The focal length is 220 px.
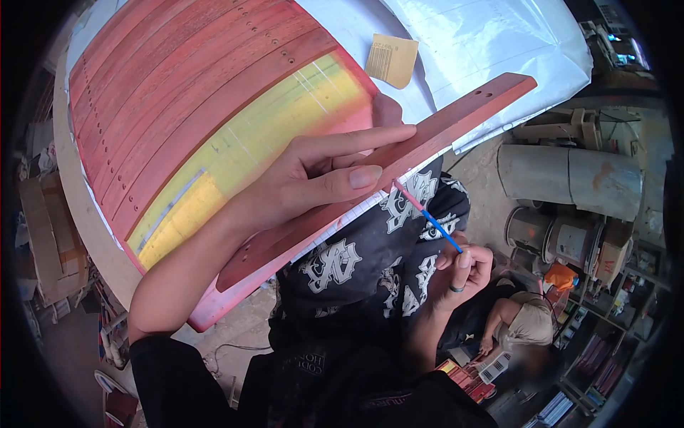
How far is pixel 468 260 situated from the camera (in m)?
0.212

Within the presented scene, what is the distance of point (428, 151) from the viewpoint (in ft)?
0.474

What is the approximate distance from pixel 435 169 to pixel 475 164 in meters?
1.009

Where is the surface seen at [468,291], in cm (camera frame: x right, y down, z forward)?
(15.6, 10.4, 23.4)

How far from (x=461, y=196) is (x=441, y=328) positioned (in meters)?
0.352

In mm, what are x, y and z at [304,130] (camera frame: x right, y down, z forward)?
(-46, -87, 228)

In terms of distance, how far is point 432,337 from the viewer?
30.2cm

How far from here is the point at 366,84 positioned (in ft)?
0.767

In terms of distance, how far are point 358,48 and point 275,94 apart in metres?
0.126

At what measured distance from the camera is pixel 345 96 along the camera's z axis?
0.757 ft

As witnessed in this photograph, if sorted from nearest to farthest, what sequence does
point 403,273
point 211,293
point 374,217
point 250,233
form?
point 250,233
point 211,293
point 374,217
point 403,273

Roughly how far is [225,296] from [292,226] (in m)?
0.158

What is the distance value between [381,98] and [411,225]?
0.710 feet

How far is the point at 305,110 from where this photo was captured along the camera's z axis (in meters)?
0.225

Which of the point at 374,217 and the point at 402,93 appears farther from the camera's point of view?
the point at 374,217

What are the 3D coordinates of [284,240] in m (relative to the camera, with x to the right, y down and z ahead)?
(-0.050, 0.025, 0.172)

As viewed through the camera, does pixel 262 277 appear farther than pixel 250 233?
Yes

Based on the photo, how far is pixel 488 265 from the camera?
0.716 ft

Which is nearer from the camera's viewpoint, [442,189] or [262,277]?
[262,277]

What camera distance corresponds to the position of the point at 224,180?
215 millimetres

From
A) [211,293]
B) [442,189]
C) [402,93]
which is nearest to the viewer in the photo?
[211,293]

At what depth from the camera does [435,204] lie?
1.693ft

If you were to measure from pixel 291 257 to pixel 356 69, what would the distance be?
24.0 centimetres
